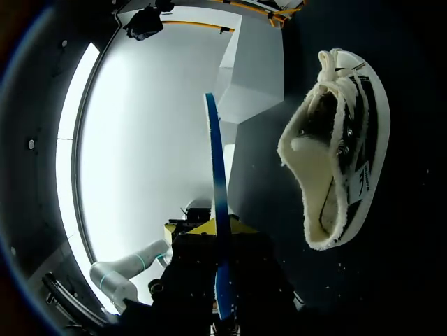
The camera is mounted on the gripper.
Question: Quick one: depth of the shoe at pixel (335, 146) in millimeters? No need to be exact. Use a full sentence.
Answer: Seen from the camera, the shoe at pixel (335, 146) lies at a depth of 83 mm.

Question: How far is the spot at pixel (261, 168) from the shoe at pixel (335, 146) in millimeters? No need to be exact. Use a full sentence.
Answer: As the crow flies, the spot at pixel (261, 168) to the shoe at pixel (335, 146) is 327 mm.

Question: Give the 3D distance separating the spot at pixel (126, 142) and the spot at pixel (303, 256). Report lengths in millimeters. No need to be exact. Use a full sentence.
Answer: The straight-line distance between the spot at pixel (126, 142) and the spot at pixel (303, 256) is 1617 mm.

